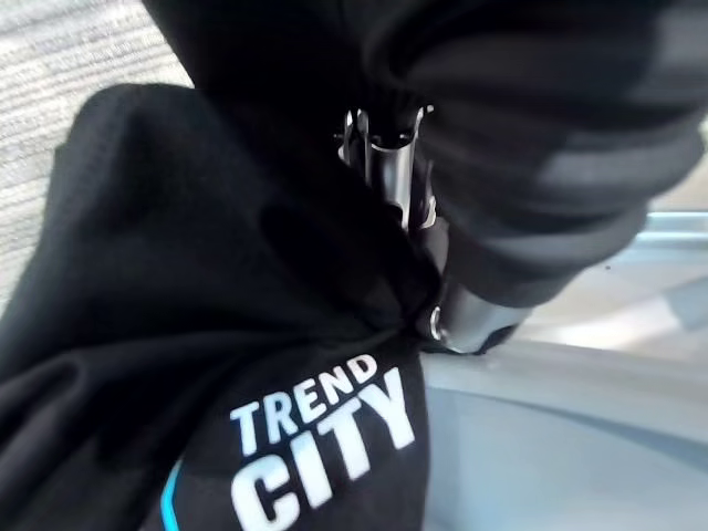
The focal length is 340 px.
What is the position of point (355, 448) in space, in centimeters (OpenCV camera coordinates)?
(-0.1, 3.8, 8.2)

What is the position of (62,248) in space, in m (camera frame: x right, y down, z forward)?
(-0.078, -0.010, 0.091)

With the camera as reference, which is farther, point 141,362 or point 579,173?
point 141,362

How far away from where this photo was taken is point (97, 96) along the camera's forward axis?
3.72 inches

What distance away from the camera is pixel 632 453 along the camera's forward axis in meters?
0.076

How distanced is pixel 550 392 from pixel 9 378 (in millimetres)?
133

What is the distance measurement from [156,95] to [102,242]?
4.1 cm

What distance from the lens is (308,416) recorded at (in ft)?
0.278

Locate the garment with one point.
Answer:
(221, 277)

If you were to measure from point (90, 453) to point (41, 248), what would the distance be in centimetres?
5.6

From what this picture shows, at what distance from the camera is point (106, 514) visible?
2.92 inches

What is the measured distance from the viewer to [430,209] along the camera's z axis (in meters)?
0.106

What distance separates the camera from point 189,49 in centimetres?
7.4

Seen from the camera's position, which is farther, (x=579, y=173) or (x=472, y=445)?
(x=472, y=445)

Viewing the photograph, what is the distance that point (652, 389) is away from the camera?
8.0cm

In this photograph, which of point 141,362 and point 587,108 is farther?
point 141,362

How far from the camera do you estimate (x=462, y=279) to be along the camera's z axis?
0.272 feet

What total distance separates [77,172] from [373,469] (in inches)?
4.27
